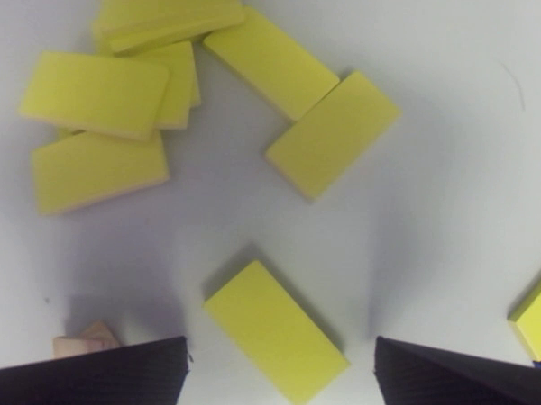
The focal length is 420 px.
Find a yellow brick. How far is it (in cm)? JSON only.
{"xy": [263, 320], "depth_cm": 11.7}
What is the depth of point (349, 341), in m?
0.124
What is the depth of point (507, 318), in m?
0.129
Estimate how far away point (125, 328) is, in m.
0.118
